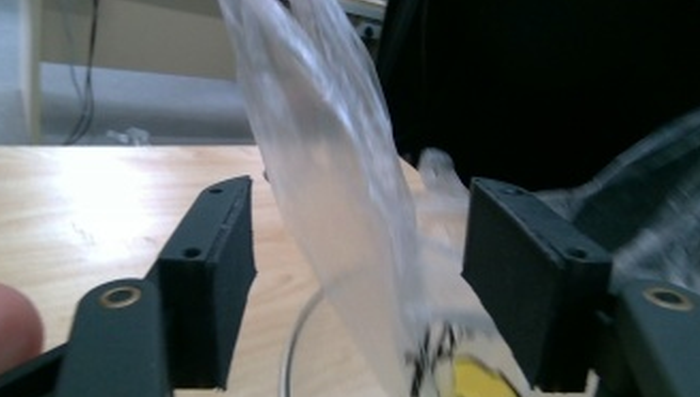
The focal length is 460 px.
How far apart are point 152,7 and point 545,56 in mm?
1200

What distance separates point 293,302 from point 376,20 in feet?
5.554

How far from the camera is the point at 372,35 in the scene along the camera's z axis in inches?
76.03

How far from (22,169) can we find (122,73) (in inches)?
79.18

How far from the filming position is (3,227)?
14.10 inches

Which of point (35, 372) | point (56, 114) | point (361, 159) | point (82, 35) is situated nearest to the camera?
point (35, 372)

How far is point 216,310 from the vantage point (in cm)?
7.4

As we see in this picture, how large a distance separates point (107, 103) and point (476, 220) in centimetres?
208.6

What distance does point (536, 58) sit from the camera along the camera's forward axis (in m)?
1.303

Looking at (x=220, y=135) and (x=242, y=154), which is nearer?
(x=242, y=154)

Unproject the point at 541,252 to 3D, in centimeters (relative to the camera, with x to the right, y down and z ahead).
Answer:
(3.2, 0.9, 8.0)

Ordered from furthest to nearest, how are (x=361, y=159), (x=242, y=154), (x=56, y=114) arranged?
(x=56, y=114)
(x=242, y=154)
(x=361, y=159)

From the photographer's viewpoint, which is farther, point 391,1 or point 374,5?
point 374,5

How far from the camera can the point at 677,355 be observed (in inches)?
2.32

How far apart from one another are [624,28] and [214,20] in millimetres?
1221

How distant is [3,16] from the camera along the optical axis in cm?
239.3

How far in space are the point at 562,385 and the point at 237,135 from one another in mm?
2048

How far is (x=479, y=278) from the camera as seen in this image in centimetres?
10.7

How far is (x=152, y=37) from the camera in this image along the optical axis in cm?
148.9

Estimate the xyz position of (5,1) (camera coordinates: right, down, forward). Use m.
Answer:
(-2.055, -1.178, 2.581)

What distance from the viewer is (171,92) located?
2171mm

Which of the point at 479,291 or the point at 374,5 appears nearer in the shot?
the point at 479,291

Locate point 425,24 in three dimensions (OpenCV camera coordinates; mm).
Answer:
(241, -561, 1493)
